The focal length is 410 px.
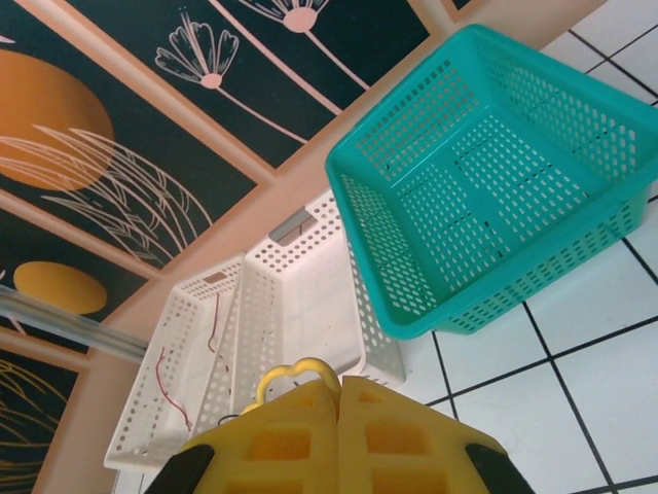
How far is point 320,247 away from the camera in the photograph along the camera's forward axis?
0.652 m

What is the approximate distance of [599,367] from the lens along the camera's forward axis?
32.2 centimetres

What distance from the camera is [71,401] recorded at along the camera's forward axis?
2.791 feet

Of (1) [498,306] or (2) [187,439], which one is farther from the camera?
(2) [187,439]

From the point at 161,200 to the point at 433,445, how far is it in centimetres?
72.5

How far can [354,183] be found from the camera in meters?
0.567

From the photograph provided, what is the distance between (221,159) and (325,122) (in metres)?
0.179

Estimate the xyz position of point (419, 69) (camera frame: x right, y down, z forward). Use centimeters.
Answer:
(12.0, -23.9, 53.3)

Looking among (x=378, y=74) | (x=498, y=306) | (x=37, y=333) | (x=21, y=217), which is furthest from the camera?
(x=37, y=333)

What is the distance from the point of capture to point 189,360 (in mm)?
789

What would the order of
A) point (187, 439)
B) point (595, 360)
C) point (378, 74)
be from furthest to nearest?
1. point (187, 439)
2. point (378, 74)
3. point (595, 360)

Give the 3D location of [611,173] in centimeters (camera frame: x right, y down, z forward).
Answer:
(25.6, -7.0, 36.4)

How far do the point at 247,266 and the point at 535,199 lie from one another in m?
0.426

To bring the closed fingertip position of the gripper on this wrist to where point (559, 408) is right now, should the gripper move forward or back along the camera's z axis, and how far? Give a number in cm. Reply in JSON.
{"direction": "forward", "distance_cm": 23.5}

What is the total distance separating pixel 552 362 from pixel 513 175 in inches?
8.80

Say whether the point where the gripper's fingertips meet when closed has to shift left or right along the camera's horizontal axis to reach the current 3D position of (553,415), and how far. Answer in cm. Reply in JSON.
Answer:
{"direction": "right", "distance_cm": 18.1}

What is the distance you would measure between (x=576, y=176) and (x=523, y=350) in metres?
0.188

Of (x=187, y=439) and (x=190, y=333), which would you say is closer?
(x=187, y=439)

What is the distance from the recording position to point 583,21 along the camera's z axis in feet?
1.718

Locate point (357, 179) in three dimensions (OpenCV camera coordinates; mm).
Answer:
(41, -103, 586)

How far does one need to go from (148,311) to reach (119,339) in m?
0.129

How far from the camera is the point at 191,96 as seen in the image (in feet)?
1.907

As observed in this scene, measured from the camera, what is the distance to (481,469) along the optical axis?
0.188ft

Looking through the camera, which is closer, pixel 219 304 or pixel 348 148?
pixel 348 148

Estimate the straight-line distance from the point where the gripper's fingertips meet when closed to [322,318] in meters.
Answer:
0.492

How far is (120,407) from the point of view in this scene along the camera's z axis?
920mm

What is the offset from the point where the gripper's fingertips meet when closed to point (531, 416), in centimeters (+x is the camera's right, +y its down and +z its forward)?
(16.8, 10.5, 24.6)
